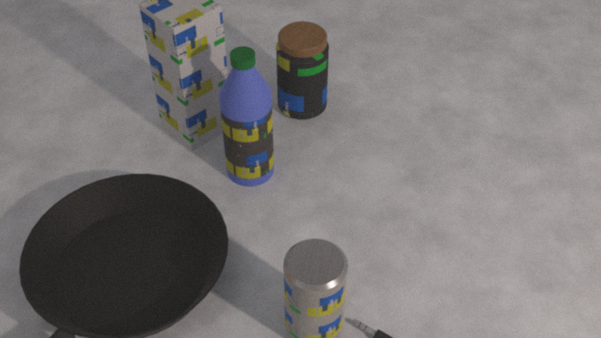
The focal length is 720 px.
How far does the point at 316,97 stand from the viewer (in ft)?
3.385

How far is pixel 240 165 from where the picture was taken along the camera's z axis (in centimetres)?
94.3

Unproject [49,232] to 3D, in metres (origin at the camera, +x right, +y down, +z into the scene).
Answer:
(-0.306, 0.077, 0.879)

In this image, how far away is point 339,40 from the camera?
47.12 inches

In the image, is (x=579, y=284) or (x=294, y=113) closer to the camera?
(x=579, y=284)

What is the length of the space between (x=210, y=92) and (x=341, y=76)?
0.811 feet

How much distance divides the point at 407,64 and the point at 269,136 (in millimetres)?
335

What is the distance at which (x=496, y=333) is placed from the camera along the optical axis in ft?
2.683

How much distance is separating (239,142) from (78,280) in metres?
0.257

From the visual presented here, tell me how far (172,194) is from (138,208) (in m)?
0.051

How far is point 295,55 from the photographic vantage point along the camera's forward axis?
0.976m

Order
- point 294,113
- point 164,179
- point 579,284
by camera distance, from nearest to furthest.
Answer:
point 579,284
point 164,179
point 294,113

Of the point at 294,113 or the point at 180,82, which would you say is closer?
the point at 180,82

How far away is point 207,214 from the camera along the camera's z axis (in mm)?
897

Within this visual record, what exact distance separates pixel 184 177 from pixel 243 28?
349 millimetres

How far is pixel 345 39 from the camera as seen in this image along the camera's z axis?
47.23 inches

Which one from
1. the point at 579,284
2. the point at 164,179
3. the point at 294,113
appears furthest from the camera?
the point at 294,113

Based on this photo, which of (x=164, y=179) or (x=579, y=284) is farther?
(x=164, y=179)

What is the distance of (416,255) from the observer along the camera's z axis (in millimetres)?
894

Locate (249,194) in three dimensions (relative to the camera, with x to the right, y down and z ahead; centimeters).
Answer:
(-6.8, 3.4, 96.2)

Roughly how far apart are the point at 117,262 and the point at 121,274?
1.9 centimetres

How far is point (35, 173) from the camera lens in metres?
0.988

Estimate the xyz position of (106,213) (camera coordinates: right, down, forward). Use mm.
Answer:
(-249, 57, 928)
